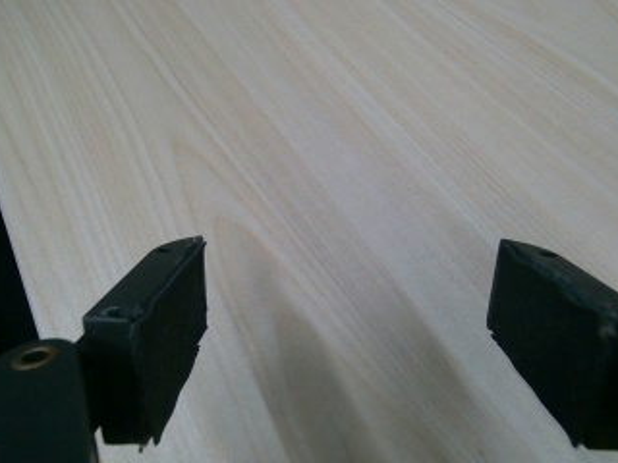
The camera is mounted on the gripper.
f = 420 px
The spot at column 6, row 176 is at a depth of 17 centimeters.
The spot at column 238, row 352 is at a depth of 13 centimeters.
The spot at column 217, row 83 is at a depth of 18 centimeters.
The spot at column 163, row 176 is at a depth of 16 centimeters.
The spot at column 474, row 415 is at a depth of 12 centimeters.
